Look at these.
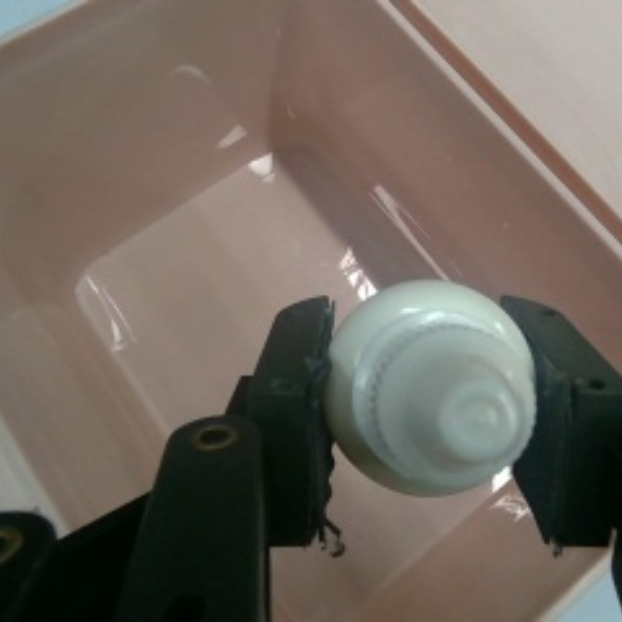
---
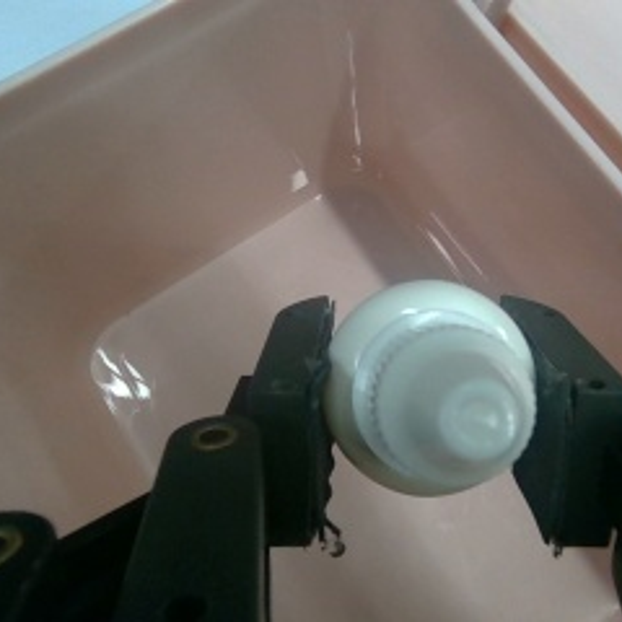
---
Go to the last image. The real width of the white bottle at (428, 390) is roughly 2.9 cm.
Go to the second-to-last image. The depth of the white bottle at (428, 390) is 7.4 cm.
